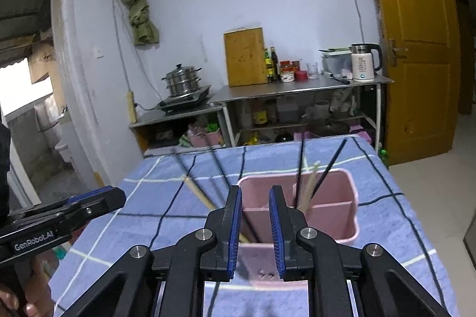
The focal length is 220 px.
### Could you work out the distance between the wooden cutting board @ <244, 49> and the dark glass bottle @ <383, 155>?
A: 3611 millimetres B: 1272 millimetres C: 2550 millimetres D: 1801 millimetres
B

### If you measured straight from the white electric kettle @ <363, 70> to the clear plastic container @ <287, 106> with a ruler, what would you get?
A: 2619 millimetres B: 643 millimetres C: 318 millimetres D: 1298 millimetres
B

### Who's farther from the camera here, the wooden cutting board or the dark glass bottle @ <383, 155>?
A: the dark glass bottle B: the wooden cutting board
B

